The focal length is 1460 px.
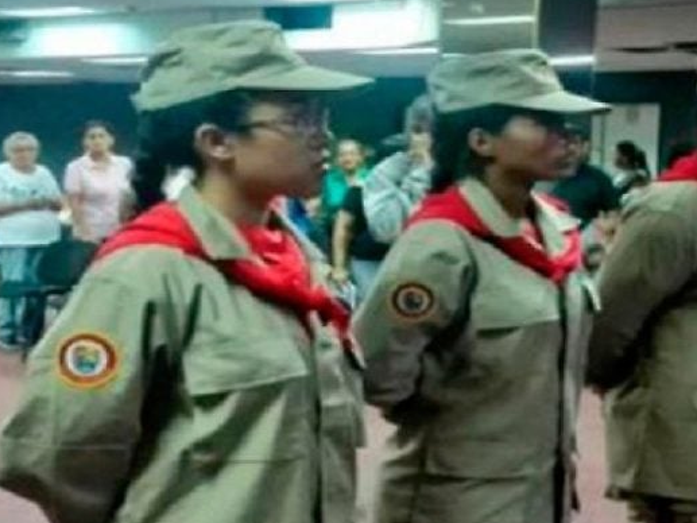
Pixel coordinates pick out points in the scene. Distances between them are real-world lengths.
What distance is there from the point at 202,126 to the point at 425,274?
2.07 feet

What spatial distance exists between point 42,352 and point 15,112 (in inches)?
788

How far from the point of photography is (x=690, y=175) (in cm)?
303

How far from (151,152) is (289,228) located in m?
0.23

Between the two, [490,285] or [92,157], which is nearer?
[490,285]

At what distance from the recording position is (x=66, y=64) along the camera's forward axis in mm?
16082

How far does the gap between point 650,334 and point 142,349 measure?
1456mm

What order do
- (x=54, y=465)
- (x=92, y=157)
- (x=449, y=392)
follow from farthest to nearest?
(x=92, y=157) → (x=449, y=392) → (x=54, y=465)

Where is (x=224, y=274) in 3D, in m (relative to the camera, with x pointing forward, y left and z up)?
(1.94, 0.17, -0.02)

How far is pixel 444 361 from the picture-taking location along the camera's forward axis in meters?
2.57

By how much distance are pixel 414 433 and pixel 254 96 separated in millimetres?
815

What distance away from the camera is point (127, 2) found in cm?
1251

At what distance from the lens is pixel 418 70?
17.2m

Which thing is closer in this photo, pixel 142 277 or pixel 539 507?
pixel 142 277

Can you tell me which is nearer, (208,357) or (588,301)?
(208,357)

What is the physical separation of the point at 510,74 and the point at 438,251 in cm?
41

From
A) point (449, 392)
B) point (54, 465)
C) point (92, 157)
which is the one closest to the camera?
point (54, 465)

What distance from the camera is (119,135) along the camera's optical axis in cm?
2000

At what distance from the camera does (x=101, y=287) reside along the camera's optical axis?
189cm

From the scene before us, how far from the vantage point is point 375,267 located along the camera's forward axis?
715 cm

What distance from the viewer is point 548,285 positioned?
265cm

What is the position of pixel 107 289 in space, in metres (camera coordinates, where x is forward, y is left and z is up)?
(1.88, 0.31, -0.04)

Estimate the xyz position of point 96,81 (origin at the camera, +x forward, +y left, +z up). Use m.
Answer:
(19.98, 3.46, 2.47)
